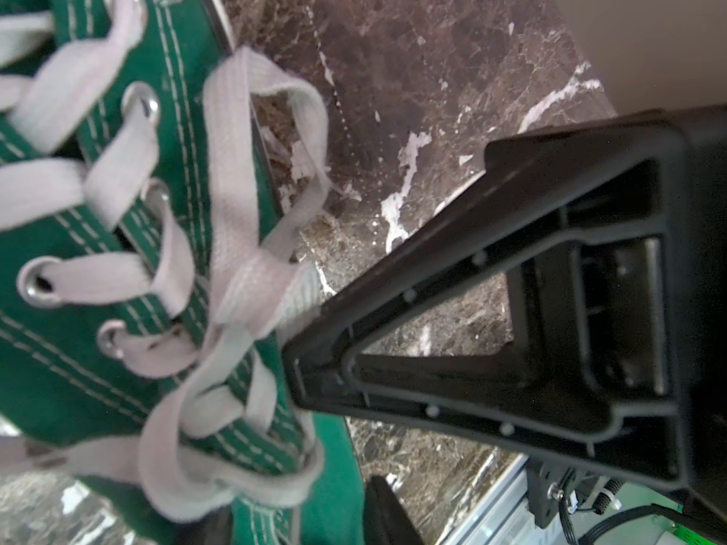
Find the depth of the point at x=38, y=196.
Close to 5.8 cm.
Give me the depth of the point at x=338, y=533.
It's 13.8 cm away.
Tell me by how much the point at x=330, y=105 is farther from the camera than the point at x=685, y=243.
That's about 6.4 cm.
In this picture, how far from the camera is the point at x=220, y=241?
Depth: 8.2 cm.
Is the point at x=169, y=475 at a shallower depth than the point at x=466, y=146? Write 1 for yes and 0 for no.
1
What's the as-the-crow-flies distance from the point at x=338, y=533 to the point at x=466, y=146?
It comes to 15.9 cm.
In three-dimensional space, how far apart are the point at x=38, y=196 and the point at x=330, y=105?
About 10.4 cm.
